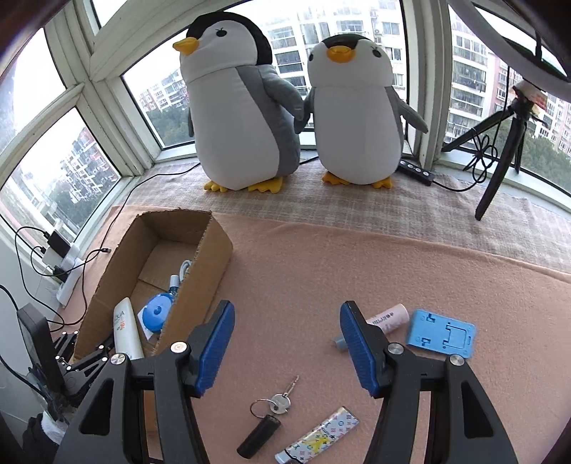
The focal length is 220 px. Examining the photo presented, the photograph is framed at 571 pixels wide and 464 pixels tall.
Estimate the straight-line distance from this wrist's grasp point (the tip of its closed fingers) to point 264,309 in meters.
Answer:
0.106

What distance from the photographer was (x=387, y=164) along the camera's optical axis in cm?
25.6

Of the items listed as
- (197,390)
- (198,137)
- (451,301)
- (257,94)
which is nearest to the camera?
(197,390)

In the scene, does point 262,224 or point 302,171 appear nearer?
point 262,224

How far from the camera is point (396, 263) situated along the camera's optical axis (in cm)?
22.2

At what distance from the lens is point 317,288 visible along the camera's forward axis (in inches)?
8.97

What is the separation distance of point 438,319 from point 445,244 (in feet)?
0.316

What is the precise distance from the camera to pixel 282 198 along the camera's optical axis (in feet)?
1.055

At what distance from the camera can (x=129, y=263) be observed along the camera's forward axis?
27.6cm

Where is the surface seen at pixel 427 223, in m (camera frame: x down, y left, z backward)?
(-0.032, -0.180, -0.241)

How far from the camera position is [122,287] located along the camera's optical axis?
0.864 feet

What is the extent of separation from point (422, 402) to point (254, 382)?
163 mm

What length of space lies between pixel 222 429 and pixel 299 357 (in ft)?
0.376

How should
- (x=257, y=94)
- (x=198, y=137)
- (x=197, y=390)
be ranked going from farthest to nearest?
(x=198, y=137)
(x=257, y=94)
(x=197, y=390)

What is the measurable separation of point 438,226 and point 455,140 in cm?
16.3

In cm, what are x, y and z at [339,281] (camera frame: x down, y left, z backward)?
(3.5, -5.5, -22.7)

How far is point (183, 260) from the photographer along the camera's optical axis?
0.287 m

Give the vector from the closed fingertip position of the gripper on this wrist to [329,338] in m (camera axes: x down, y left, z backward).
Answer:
(0.050, -0.039, -0.067)

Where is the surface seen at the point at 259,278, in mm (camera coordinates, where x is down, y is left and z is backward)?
(35, 31, -251)

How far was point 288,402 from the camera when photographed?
16.6 cm

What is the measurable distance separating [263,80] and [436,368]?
32.4 cm

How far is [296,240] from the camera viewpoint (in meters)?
0.269

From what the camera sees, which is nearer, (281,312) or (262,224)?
(281,312)

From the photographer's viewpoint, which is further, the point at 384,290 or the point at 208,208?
the point at 208,208

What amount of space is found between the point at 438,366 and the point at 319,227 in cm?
22.2

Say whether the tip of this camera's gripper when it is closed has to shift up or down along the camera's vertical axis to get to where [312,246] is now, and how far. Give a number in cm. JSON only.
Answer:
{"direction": "up", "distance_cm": 3.8}

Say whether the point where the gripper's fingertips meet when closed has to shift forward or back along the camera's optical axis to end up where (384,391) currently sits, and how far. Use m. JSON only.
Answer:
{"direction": "back", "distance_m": 0.070}
